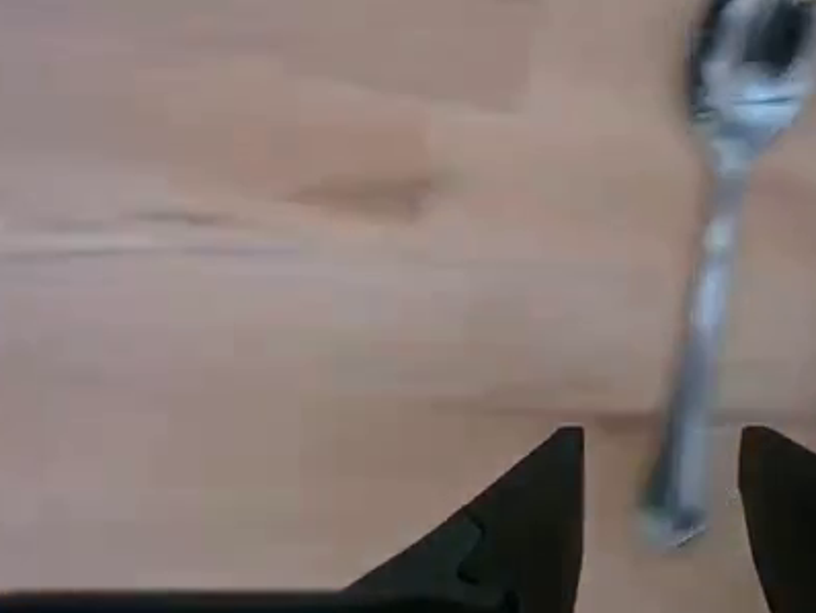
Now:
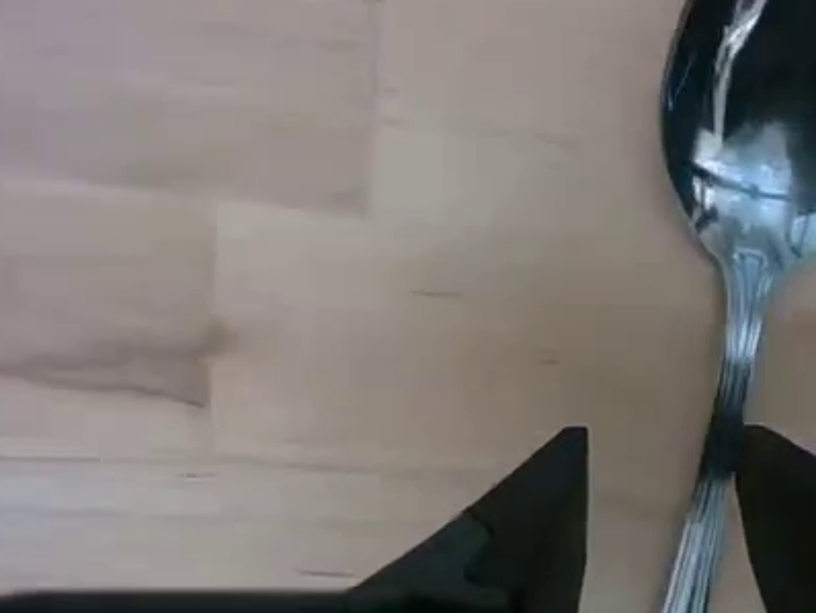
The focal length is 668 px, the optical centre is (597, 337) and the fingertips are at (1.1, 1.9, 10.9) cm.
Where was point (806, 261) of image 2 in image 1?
[764, 147]
